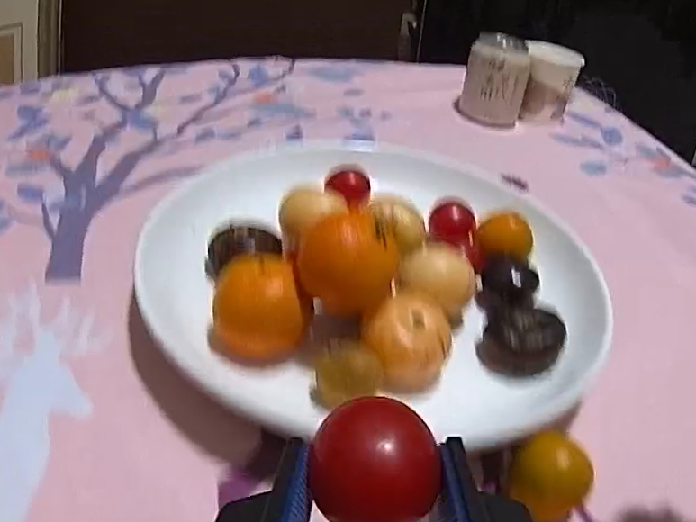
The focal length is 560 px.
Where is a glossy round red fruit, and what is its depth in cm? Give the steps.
Pixel: (376, 467)
Edge pixels: (310, 467), (441, 467)
Apparent size = 441 - 310 = 131 px
Real size ≈ 2.7 cm
Distance = focal length * real size / apparent size = 560 * 2.7 / 131 = 11.5 cm
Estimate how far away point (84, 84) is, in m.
0.52
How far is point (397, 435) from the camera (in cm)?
11.2
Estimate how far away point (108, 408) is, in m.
0.23
